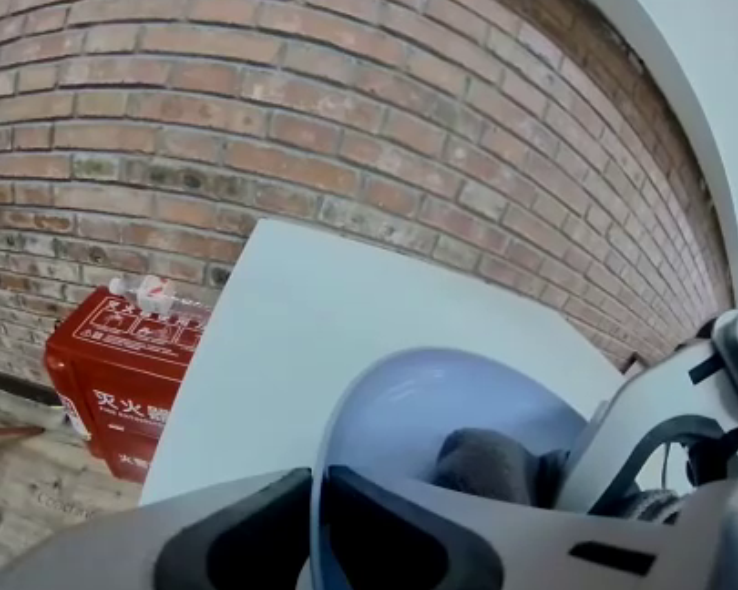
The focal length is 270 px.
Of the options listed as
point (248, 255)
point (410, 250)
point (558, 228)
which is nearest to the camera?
point (248, 255)

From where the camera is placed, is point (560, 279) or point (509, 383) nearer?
point (509, 383)

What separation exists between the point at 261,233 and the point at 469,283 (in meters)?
0.42

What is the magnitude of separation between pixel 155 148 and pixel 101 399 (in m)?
0.48

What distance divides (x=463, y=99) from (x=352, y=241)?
337mm

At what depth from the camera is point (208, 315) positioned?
47.7cm

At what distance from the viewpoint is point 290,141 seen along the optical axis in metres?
0.43

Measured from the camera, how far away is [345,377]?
0.19 meters

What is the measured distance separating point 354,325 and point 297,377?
9.8 cm

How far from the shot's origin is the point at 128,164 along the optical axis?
364 millimetres

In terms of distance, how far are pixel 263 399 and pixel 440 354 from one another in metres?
0.12

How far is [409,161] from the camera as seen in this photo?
1.618 feet

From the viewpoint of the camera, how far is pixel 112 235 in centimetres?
40.5

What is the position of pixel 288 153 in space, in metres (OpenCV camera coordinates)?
(-0.128, -0.245, 0.439)

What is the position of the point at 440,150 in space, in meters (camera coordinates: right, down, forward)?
(0.136, -0.268, 0.495)

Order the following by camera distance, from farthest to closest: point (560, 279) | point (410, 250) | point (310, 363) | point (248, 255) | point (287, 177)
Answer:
1. point (560, 279)
2. point (410, 250)
3. point (287, 177)
4. point (248, 255)
5. point (310, 363)

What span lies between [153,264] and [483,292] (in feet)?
2.23

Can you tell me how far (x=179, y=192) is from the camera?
0.41 metres

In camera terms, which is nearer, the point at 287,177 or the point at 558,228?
the point at 287,177

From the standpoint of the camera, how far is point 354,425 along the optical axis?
135 millimetres

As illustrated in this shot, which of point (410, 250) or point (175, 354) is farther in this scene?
point (410, 250)

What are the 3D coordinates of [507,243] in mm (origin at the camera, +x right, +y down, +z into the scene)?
(317, -122, 620)

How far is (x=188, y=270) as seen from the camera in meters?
0.48
